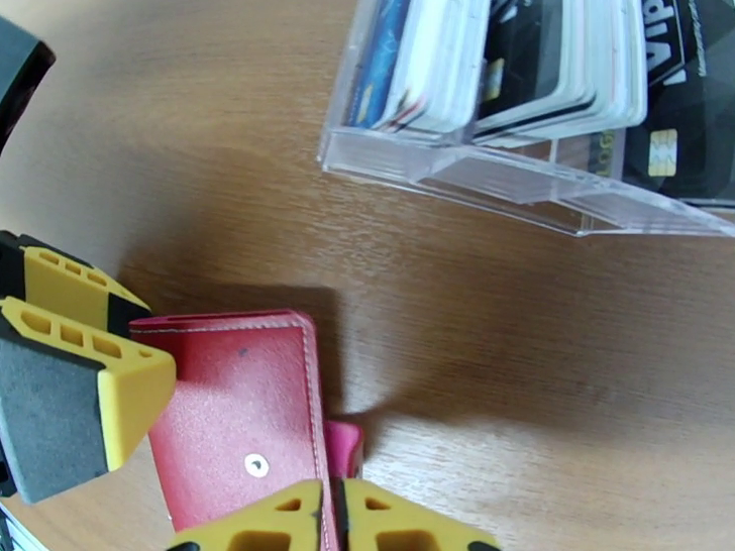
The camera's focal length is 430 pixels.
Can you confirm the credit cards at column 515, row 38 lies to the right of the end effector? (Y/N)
Y
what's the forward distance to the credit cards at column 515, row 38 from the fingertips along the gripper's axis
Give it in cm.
3.7 cm
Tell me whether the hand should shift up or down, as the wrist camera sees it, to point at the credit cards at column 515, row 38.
up
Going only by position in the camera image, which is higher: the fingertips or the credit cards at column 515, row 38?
the credit cards at column 515, row 38
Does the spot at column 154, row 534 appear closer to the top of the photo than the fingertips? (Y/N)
N
